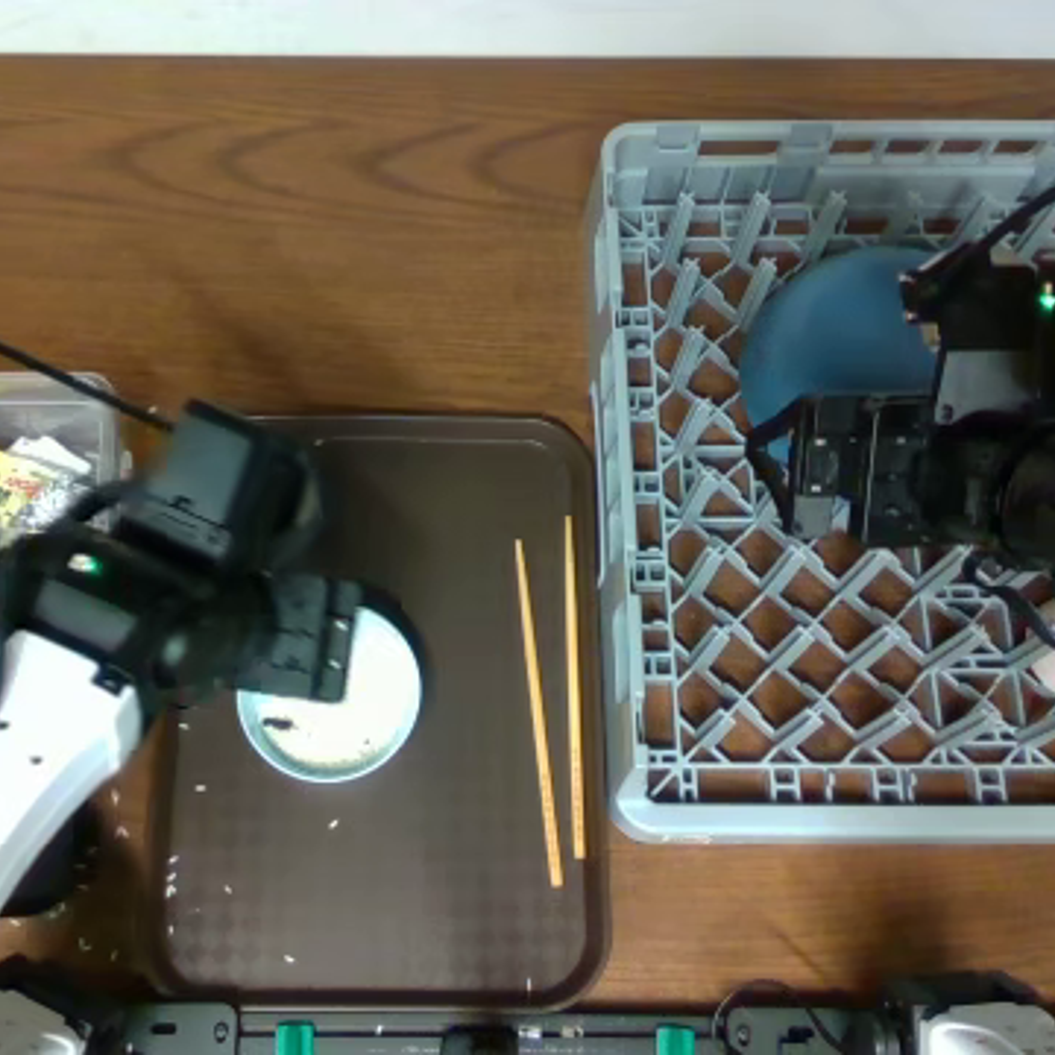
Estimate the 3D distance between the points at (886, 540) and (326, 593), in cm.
27.0
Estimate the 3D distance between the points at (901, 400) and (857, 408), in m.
0.019
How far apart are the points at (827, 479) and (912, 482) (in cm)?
3.6
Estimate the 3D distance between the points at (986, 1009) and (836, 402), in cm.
32.8
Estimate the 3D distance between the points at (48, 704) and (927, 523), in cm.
38.1
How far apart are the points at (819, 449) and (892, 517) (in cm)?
4.3
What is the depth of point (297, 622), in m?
0.685
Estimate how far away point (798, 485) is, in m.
0.602
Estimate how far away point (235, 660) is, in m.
0.648
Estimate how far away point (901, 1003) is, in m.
0.696
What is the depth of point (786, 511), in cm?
61.2
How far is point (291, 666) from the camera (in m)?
0.684
